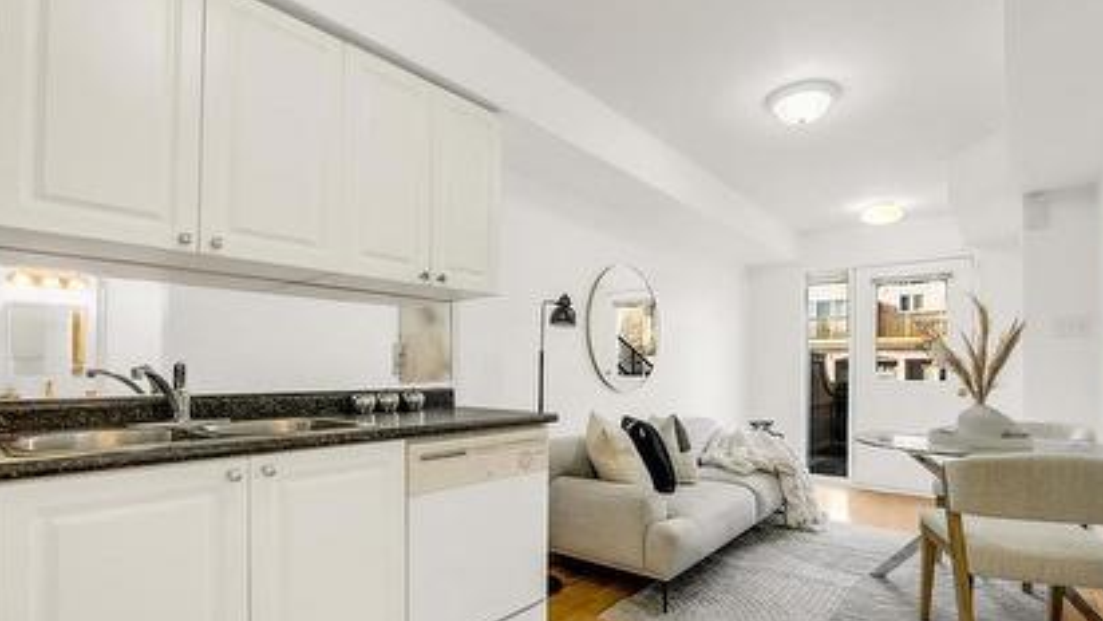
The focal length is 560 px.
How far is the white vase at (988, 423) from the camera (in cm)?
249.4
